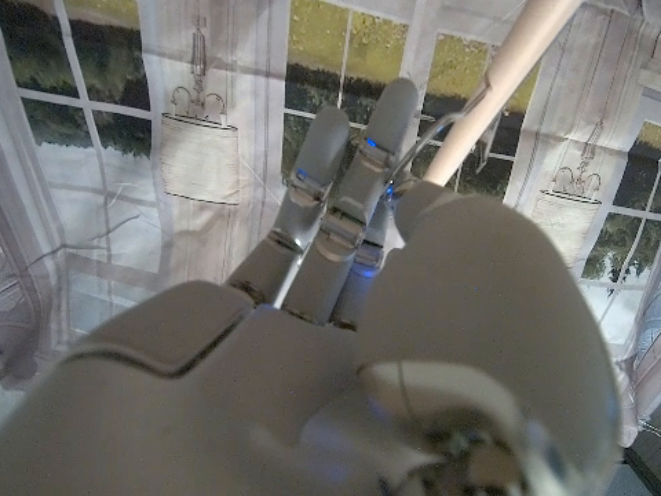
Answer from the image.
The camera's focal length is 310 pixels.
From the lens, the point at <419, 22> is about 40.0 cm away.
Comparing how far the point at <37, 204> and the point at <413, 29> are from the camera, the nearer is the point at <413, 29>.
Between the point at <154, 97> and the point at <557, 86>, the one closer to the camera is the point at <557, 86>.
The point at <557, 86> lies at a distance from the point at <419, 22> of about 21.0 cm.
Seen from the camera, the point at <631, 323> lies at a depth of 53.0 cm.
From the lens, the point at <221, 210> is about 51.6 cm away.
